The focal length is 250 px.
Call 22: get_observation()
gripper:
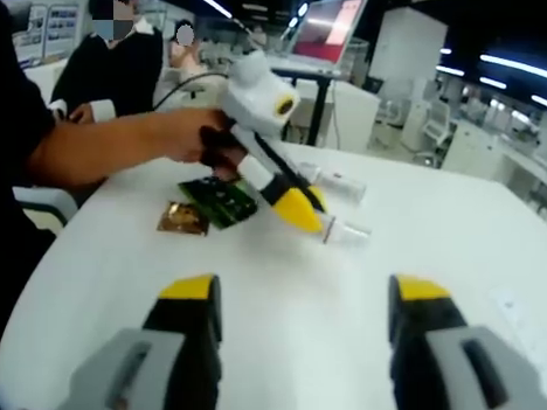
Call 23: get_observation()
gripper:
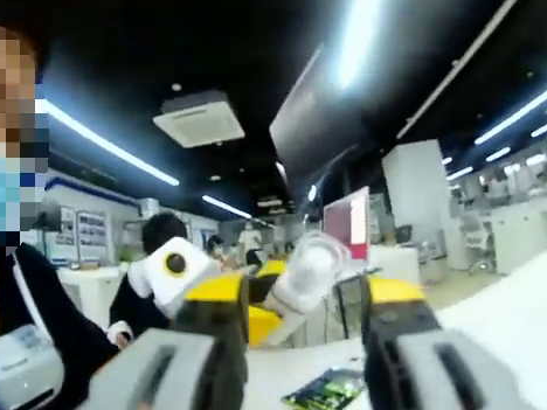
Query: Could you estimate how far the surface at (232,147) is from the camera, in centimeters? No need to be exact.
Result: 399 cm or so.
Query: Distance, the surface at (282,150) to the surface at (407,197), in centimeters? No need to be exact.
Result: Straight line: 409 cm.
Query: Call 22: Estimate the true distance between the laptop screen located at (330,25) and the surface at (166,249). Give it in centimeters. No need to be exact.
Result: Close to 71 cm.
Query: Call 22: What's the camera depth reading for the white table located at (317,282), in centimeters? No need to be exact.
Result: That's 25 cm.
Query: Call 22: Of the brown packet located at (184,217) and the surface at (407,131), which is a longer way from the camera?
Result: The surface at (407,131) is more distant.
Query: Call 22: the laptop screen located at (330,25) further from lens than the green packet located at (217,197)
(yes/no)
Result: Yes.
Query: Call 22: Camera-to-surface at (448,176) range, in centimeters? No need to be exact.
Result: Estimated at 58 cm.
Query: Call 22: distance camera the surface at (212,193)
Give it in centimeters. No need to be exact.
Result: Looks like 35 cm.
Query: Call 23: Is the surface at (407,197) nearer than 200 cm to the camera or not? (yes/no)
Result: No.
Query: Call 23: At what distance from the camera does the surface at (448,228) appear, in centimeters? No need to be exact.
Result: Estimated at 311 cm.
